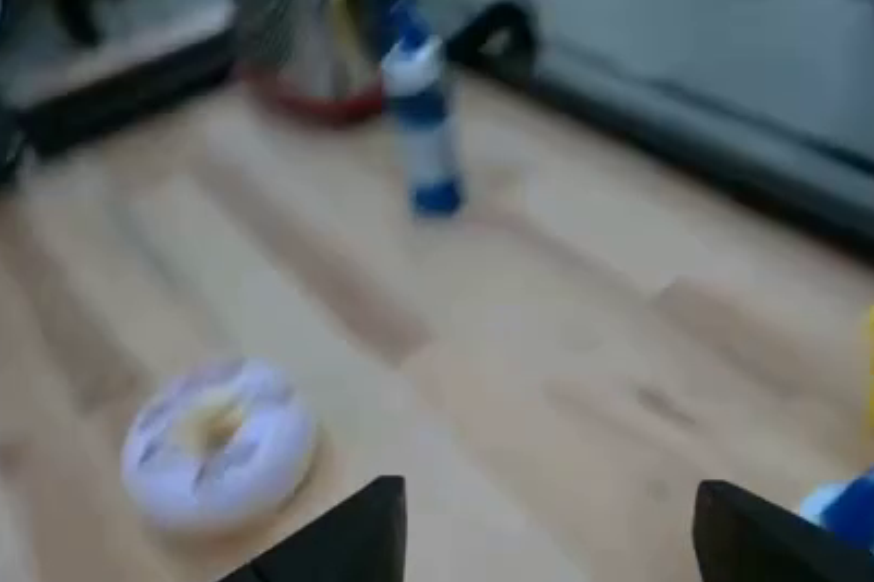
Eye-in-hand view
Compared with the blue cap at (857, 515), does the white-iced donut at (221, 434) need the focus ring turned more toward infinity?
yes

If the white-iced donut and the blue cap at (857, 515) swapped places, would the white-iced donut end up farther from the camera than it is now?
no

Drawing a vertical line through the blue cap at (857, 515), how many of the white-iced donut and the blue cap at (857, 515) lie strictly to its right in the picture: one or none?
none

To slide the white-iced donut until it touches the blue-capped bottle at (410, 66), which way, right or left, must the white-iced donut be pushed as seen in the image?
right

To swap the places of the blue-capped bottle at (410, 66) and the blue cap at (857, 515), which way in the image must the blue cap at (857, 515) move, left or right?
left

